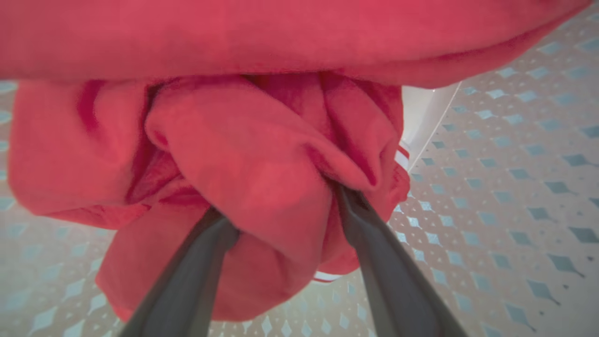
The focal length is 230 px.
Let me know the depth of the perforated basket floor near (514, 187). Roughly is fine. Tell me briefly.
10 centimetres, roughly.
Please compute the straight-line distance between the point at (450, 223) and the perforated basket floor near (514, 187). Roughly is fine. Tell me briefly.
They're about 4 centimetres apart.
Tell me the distance from the viewpoint to the point at (48, 251). Roughly is fine. Tell me briefly.
About 10 centimetres.
How far does the camera sit from the point at (450, 223)? Roughly is fine. Tell me briefly.
Somewhere near 12 centimetres.
